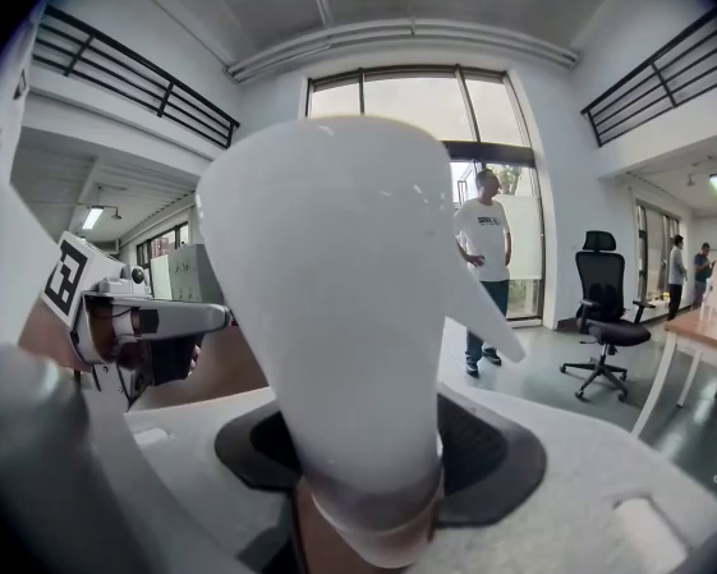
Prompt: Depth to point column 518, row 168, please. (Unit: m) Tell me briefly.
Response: It's about 2.02 meters away.

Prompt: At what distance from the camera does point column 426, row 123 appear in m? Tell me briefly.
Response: Estimated at 2.23 meters.

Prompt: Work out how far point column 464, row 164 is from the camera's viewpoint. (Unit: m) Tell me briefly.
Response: Somewhere near 2.18 meters.

